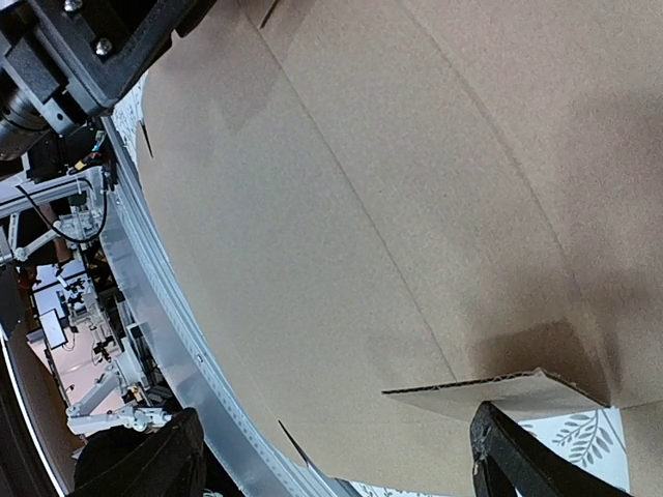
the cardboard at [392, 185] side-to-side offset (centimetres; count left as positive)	-2.0
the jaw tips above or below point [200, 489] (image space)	above
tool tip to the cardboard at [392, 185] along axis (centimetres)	5.6
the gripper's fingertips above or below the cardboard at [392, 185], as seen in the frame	below
